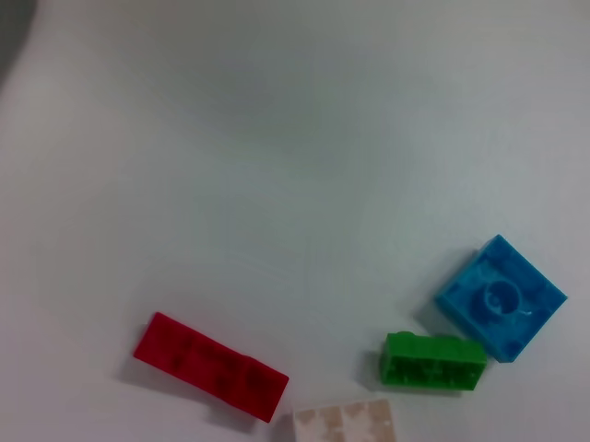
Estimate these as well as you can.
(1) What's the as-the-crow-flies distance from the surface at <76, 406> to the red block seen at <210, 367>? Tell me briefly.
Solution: 1.7 inches
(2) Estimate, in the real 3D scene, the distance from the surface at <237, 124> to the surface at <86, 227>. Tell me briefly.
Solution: Straight line: 2.6 inches.
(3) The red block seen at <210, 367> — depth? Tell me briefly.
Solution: Close to 7.2 inches.
